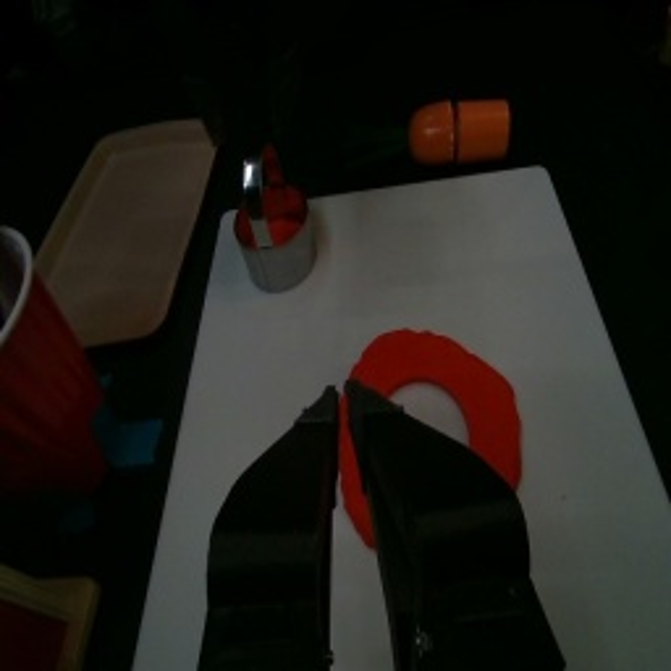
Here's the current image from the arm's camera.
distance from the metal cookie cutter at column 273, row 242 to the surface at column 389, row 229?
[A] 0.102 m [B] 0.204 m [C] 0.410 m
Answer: [A] 0.102 m
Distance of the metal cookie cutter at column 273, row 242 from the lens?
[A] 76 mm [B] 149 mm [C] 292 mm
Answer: [C] 292 mm
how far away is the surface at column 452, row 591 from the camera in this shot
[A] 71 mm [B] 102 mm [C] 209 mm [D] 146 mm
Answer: [A] 71 mm
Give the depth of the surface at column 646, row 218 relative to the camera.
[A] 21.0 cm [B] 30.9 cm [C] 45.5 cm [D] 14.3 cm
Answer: [B] 30.9 cm
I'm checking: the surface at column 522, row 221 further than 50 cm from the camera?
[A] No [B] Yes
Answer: [A] No
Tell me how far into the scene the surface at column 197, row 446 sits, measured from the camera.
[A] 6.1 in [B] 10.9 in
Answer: [B] 10.9 in
